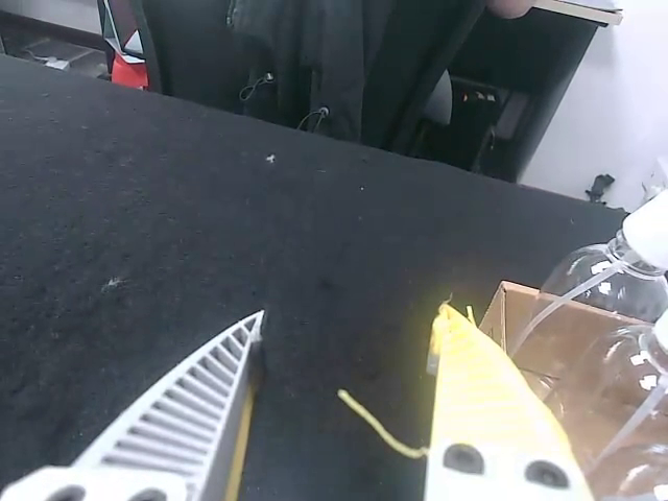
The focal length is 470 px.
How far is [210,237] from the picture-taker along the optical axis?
0.303m

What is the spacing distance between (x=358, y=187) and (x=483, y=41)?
4.460 feet

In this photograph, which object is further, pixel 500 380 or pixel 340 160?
pixel 340 160

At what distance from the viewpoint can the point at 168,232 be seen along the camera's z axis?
301 mm

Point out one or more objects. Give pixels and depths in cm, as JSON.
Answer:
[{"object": "box", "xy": [503, 305], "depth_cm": 23.0}]

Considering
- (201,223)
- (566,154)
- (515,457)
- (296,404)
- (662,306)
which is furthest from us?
(566,154)

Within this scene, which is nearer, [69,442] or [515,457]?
[515,457]

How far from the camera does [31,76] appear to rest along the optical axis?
434 millimetres

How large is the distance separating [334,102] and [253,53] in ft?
0.325

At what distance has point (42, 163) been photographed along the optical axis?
0.339 m

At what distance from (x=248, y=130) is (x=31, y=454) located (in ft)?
0.968

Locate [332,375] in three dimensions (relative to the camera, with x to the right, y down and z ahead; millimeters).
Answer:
(5, 66, 238)

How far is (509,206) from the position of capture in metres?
0.383

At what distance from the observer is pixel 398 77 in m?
0.581

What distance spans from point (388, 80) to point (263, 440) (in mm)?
478

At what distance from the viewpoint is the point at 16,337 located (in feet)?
0.748

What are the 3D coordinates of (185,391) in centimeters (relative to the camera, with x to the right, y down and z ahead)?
(-2.7, 2.9, 9.4)

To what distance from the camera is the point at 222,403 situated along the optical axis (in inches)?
3.68
